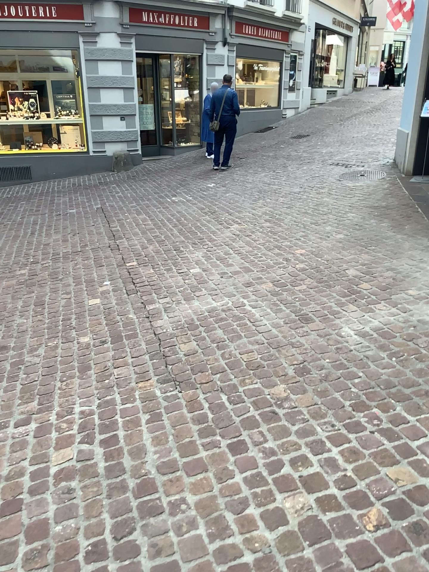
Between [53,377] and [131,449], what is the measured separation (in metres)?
0.92

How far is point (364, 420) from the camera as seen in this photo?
2160mm

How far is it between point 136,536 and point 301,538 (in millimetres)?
592

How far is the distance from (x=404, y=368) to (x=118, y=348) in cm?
172

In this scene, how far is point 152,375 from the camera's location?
107 inches

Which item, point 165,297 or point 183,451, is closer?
point 183,451

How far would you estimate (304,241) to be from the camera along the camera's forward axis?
4730 millimetres

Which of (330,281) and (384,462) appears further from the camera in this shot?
(330,281)

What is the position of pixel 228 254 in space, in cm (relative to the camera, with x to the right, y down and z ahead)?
(14, -24, 457)

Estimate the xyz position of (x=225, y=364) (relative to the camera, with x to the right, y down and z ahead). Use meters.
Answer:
(0.07, 0.49, 2.75)

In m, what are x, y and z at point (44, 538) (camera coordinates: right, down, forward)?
(-0.63, 0.97, 1.78)

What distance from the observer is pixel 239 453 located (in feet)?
6.73

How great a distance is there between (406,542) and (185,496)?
807mm

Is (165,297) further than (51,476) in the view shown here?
Yes

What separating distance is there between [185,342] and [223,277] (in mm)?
1107

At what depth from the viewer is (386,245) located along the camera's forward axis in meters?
4.40

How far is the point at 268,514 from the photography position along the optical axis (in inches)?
68.6

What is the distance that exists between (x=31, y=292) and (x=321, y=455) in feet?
10.3

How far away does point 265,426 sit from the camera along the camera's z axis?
2.19 m

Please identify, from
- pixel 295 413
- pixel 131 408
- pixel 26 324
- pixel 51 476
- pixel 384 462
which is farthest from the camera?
pixel 26 324

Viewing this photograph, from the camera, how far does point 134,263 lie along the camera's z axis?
462 cm

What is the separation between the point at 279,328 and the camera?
309cm

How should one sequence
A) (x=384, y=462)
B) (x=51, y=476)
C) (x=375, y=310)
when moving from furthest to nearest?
(x=375, y=310) → (x=51, y=476) → (x=384, y=462)
